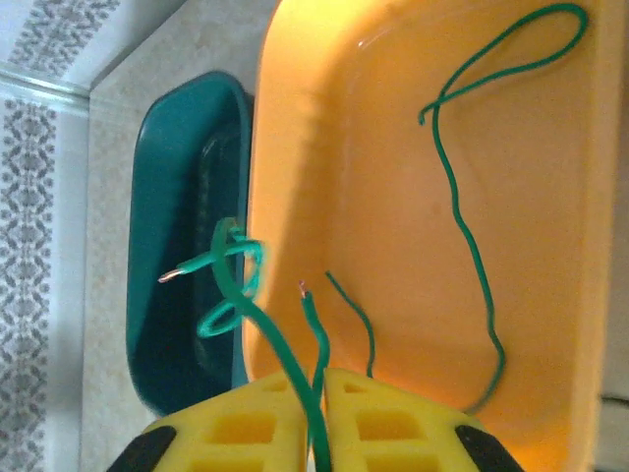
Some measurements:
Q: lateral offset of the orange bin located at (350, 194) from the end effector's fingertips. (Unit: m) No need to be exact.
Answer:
Right: 0.02 meters
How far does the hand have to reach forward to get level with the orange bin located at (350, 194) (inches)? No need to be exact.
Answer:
7 inches
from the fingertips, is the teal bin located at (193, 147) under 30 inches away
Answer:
Yes
